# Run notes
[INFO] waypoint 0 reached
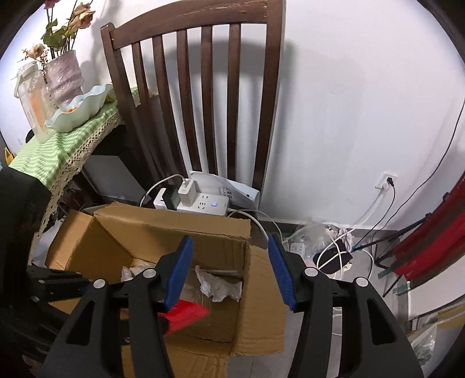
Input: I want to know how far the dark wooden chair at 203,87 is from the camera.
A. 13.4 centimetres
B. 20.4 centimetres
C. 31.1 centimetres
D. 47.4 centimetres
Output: C. 31.1 centimetres
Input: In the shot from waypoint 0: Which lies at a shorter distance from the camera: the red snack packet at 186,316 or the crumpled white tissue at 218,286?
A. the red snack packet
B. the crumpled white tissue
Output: A. the red snack packet
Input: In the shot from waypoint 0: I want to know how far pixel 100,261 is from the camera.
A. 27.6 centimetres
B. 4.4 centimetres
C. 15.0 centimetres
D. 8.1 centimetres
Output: A. 27.6 centimetres
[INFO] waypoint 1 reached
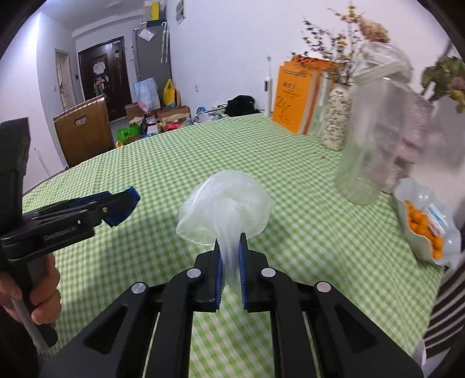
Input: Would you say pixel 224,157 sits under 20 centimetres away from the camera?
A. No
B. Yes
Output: A. No
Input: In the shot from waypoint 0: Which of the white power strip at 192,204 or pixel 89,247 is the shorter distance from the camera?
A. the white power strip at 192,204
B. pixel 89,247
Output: B. pixel 89,247
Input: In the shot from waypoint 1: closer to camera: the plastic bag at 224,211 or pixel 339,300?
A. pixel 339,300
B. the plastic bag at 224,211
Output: A. pixel 339,300
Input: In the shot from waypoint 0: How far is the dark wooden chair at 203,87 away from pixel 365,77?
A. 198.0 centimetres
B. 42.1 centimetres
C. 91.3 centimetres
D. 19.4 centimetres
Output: B. 42.1 centimetres
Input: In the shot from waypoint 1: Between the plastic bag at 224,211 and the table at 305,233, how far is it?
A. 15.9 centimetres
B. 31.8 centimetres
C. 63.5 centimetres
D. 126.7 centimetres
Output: A. 15.9 centimetres
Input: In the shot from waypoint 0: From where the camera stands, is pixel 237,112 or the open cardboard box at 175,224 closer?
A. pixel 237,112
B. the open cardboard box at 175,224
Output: B. the open cardboard box at 175,224
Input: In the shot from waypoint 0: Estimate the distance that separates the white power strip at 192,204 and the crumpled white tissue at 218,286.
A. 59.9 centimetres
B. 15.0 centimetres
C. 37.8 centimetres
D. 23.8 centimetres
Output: D. 23.8 centimetres
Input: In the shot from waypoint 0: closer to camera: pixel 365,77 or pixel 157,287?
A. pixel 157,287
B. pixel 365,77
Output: A. pixel 157,287
